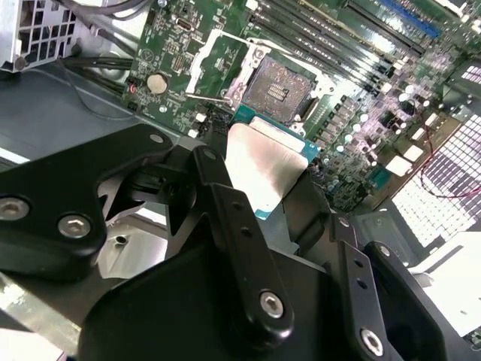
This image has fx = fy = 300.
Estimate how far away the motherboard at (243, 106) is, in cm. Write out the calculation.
Real size ~ 32.7 cm
Endpoints: (127, 106), (443, 106)
Size in pixels = 443 - 127 = 316 px
Depth = focal length * real size / size in pixels = 300 * 32.7 / 316 = 31.0 cm
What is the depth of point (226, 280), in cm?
6.8
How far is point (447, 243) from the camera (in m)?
0.229
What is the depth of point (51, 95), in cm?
27.6
